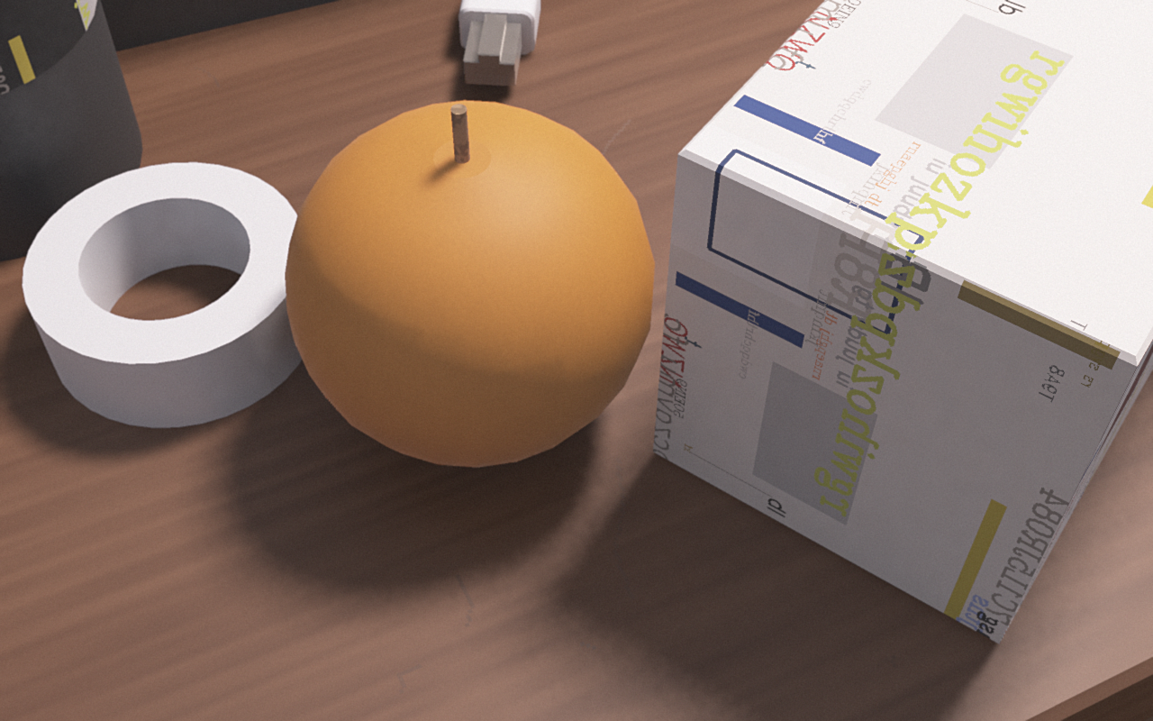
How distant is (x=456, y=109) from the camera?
0.217m

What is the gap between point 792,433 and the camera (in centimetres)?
23.1

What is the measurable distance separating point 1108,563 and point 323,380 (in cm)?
14.0

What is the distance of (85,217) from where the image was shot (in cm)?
27.2

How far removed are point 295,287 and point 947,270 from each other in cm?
10.5

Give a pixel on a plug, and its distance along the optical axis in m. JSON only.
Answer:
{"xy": [496, 38], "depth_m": 0.319}

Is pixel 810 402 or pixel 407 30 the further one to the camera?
pixel 407 30

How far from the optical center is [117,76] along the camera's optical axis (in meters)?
0.294

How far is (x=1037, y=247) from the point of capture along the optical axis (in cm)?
19.1

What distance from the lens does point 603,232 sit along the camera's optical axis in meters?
0.227

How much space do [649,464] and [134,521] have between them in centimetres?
9.3

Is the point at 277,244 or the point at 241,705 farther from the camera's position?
the point at 277,244

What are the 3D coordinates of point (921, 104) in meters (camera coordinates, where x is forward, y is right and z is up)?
(0.210, 0.051, 0.038)

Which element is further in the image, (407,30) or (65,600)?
(407,30)

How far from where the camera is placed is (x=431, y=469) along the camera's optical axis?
10.17 inches

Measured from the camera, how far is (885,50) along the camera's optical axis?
8.56 inches

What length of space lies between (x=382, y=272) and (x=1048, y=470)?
103mm

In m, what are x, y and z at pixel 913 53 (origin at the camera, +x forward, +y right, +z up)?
(0.217, 0.052, 0.047)
